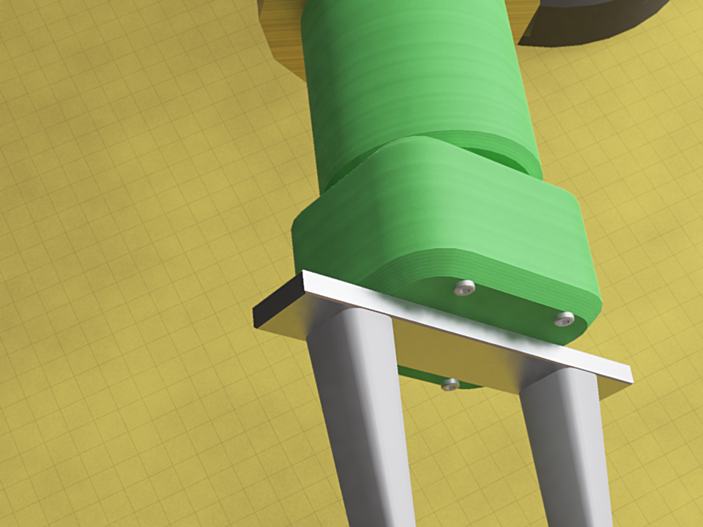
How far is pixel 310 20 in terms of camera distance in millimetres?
350

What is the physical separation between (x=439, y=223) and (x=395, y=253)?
0.041 feet

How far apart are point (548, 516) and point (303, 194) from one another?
205mm

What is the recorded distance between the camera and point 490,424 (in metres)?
0.45

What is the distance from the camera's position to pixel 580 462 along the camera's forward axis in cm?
31.1

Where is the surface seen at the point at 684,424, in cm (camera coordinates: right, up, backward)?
(11.9, -5.7, -45.0)

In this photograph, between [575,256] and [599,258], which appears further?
[599,258]

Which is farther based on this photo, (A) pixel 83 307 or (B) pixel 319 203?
(A) pixel 83 307

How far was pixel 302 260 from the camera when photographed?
315 mm

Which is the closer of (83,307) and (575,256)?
(575,256)

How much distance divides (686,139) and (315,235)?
239 mm

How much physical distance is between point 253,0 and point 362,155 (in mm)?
229

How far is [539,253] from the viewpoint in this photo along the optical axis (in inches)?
11.98

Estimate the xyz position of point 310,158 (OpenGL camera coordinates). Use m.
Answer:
(-0.016, 0.041, -0.492)

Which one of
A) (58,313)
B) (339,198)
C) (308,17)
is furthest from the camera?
(58,313)

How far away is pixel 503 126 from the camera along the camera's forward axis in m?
0.32

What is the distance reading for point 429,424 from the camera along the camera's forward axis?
1.467ft

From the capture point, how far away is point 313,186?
487 millimetres

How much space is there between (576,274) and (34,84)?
27.6 cm

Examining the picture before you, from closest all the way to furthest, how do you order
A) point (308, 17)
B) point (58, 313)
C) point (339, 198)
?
point (339, 198) → point (308, 17) → point (58, 313)

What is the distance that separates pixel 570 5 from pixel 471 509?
0.647 ft

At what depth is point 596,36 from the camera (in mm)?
511

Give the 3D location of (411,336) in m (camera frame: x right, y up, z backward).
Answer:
(0.014, -0.017, -0.297)
